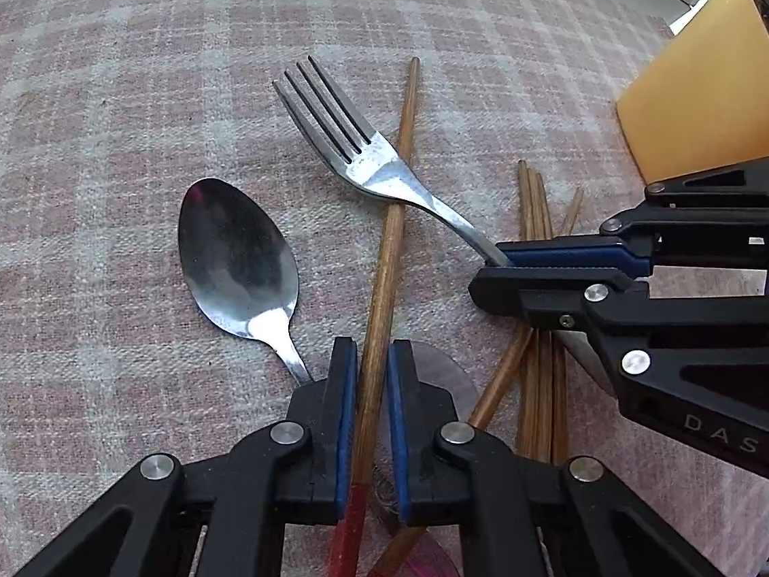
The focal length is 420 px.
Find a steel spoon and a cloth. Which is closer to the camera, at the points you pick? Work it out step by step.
Steel spoon: at (239, 268), depth ≈ 12.5 cm
Cloth: at (28, 342), depth ≈ 10.1 cm
Compare the depths: 10.1 < 12.5
Closer: cloth
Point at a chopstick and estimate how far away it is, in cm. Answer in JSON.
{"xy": [372, 369], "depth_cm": 12.2}
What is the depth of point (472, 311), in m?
0.148
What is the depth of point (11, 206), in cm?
11.2
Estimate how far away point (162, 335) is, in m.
0.117
